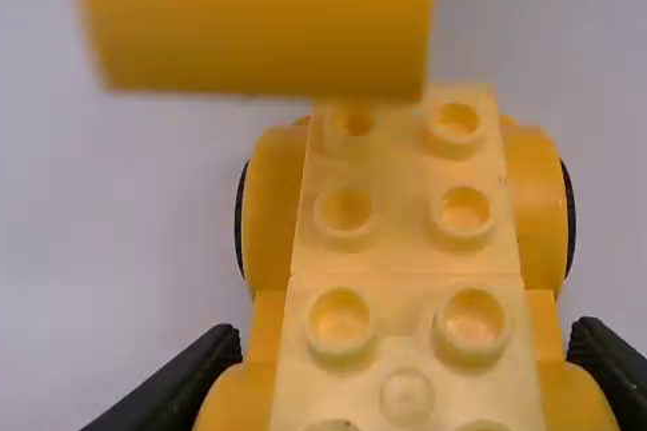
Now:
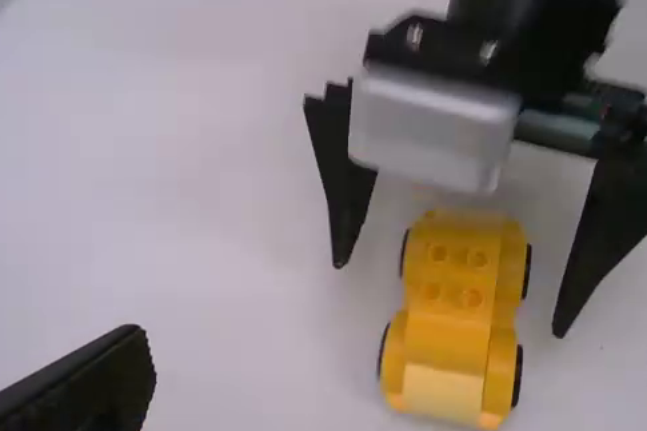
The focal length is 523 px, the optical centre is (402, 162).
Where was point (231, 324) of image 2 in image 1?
out of view
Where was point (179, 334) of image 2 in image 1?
out of view
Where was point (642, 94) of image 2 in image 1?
moved
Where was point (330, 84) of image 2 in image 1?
moved
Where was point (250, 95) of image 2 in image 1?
out of view
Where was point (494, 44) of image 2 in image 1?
moved
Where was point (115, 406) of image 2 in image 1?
on the gripper
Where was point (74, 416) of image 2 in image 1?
on the gripper
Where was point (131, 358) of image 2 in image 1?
on the gripper
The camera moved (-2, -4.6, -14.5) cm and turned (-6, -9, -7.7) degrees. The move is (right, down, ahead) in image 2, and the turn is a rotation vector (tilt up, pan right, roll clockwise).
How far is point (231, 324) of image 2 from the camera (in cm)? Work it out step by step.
Match in image 1: out of view, so can't triangulate
Depth ≈ 26.2 cm
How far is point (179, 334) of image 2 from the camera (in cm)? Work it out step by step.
Match in image 1: out of view, so can't triangulate
Depth ≈ 26.2 cm
